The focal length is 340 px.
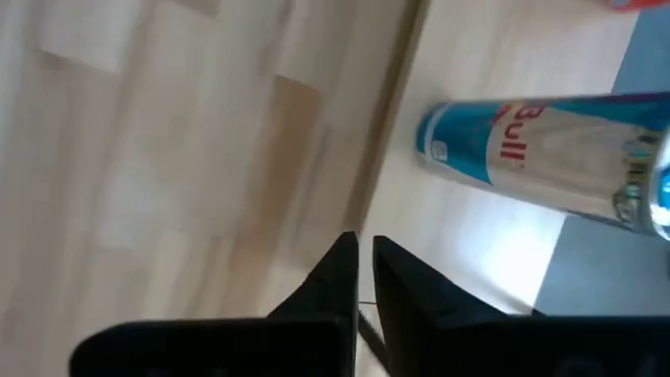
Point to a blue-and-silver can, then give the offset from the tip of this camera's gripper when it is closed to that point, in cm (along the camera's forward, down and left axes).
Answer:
[523, 147], offset (4.1, -3.7, -7.1)

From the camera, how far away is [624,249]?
187.0 centimetres

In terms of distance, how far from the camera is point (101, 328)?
22.0 centimetres

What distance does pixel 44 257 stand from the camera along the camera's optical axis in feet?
0.657

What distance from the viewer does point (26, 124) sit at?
0.608ft

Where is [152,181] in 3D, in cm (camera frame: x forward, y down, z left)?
(21.5, -0.4, 12.1)

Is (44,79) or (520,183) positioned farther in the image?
(44,79)

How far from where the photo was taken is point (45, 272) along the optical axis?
7.95 inches

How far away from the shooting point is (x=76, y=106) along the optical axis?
19.2cm

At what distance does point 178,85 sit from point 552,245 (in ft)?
1.086

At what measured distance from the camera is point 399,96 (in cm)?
22.2

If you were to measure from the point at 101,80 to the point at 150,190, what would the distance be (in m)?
0.069

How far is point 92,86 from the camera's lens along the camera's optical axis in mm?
193

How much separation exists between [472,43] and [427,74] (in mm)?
42

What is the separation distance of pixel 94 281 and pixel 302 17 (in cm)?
21.8

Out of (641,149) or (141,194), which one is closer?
(641,149)

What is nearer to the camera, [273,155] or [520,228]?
[273,155]

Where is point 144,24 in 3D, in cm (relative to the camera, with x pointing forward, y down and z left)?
(19.6, -9.6, 11.5)
